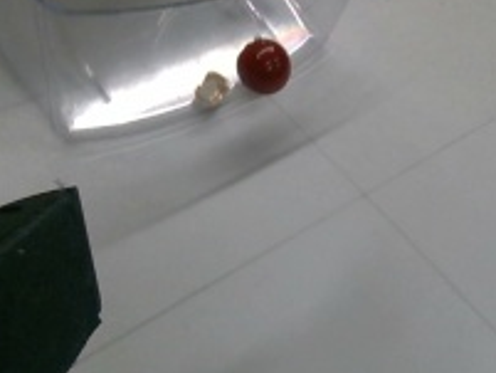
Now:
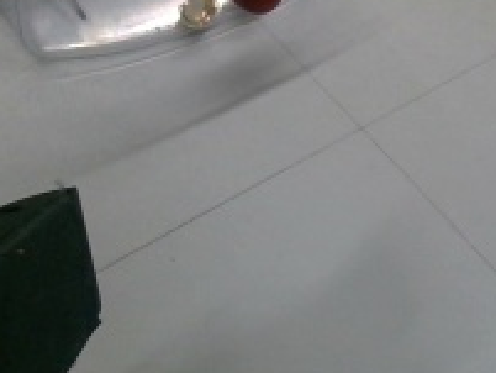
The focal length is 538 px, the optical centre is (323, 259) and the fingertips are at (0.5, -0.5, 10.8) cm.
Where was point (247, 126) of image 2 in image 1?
[256, 196]
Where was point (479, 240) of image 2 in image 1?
[478, 300]
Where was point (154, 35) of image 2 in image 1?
[171, 114]
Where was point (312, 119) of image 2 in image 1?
[317, 187]
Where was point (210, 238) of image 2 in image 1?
[221, 304]
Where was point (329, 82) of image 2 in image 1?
[334, 152]
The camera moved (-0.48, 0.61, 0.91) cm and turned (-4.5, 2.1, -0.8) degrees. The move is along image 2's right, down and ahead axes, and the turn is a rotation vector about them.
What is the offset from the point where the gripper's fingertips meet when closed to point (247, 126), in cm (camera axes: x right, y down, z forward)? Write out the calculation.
In image 1: (256, 196)
Lens distortion: small
With the camera's turn undone = (256, 196) rotated by (4.5, -2.1, 0.8) degrees = (236, 151)
Parallax in y = 151 - 126 = 25 px
Pixels from centre = 151 - 259 = -108 px
Depth = (focal length * move down - pixels from centre * move ahead) / parallax = (538 * 0.61 - (-108) * 0.91) / 25 = (328.18 - (-98.28)) / 25 = 426.46 / 25 = 17.1 cm
Right of the camera = (x - centre x) * depth / focal length = (247 - 323) * 17.1 / 538 = -2.4 cm
Down from the camera = (y - centre y) * depth / focal length = (126 - 259) * 17.1 / 538 = -4.2 cm
Offset = (right, down, depth) - fingertips = (-2.4, -4.2, 17.1) - (0.5, -0.5, 10.8) = (-2.9, -3.7, 6.3) cm
Between the fingers? no
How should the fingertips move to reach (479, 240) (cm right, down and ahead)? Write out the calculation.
In image 1: (478, 300)
Lens distortion: small
With the camera's turn undone = (478, 300) rotated by (4.5, -2.1, 0.8) degrees = (456, 259)
Parallax in x = 456 - 479 = -23 px
Pixels from centre = 456 - 323 = 133 px
Depth = (focal length * move right - pixels from centre * move ahead) / parallax = (538 * (-0.48) - 133 * 0.91) / (-23) = (-258.24 - 121.03) / (-23) = -379.27 / (-23) = 16.5 cm
Right of the camera = (x - centre x) * depth / focal length = (479 - 323) * 16.5 / 538 = 4.8 cm
Down from the camera = (y - centre y) * depth / focal length = (240 - 259) * 16.5 / 538 = -0.6 cm
Offset = (right, down, depth) - fingertips = (4.8, -0.6, 16.5) - (0.5, -0.5, 10.8) = (4.3, -0.1, 5.7) cm
Between the fingers? no
